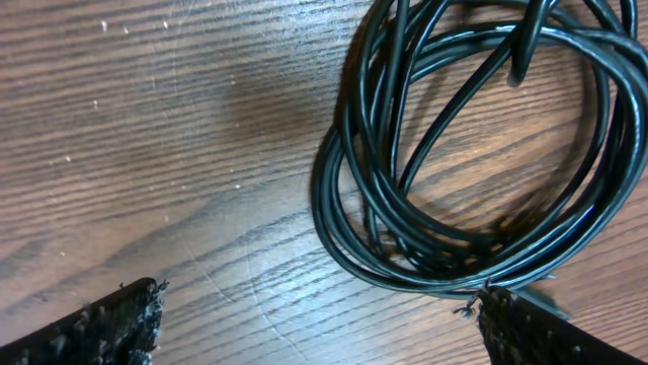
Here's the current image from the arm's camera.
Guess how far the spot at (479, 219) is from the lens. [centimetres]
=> Approx. 15.8 cm
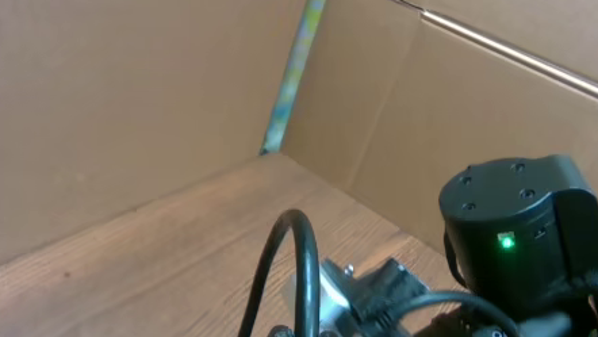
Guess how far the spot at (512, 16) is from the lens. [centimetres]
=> Approx. 77.8 cm
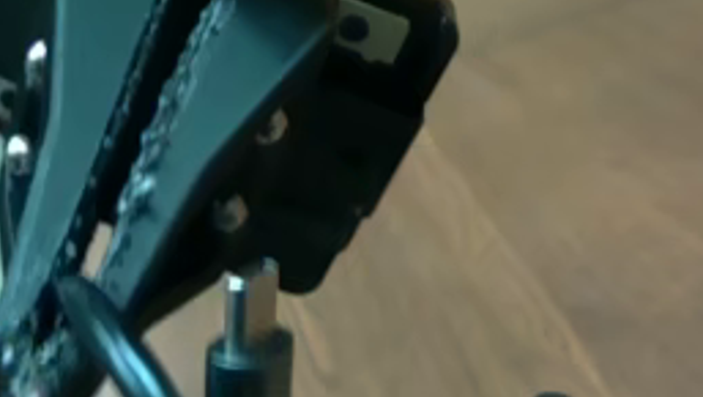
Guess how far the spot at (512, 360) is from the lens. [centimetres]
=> Approx. 62.6 cm
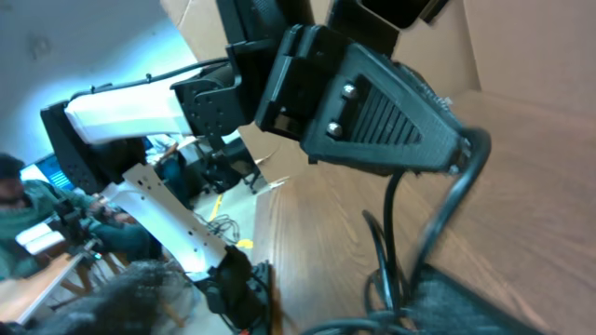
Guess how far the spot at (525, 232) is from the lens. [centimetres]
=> Approx. 46.3 cm
